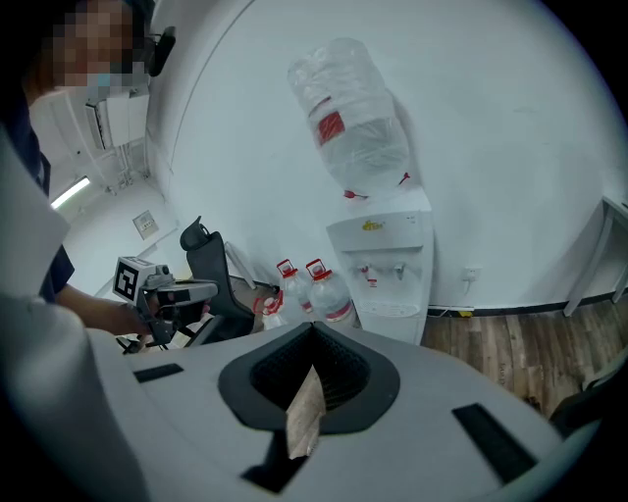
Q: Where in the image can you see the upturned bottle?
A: column 358, row 118
